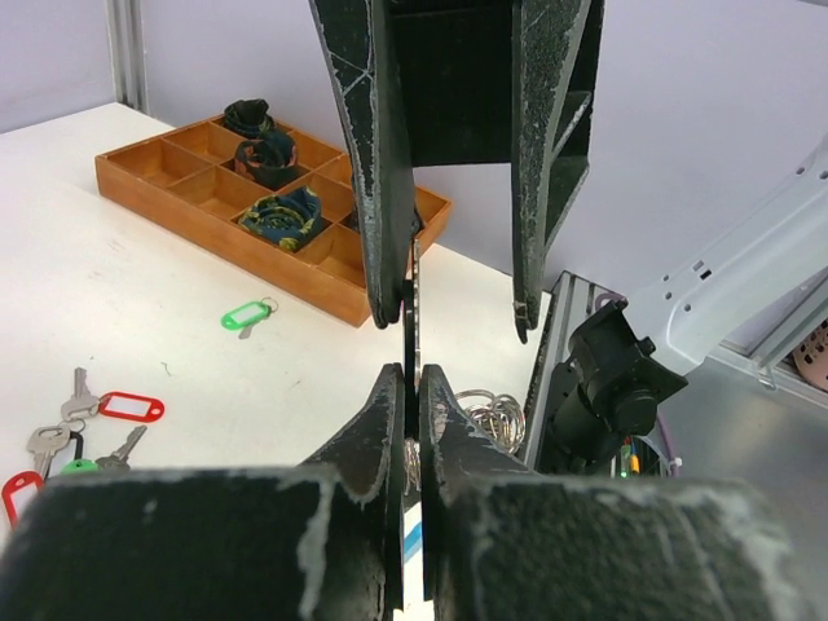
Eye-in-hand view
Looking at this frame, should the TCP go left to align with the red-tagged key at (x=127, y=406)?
Yes
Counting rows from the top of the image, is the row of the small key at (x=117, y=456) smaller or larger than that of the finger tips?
Larger
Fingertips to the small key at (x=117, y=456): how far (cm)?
32
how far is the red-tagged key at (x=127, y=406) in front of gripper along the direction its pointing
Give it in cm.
11
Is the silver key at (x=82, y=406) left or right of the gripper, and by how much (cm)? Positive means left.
26
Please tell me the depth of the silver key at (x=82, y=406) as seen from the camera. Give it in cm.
38
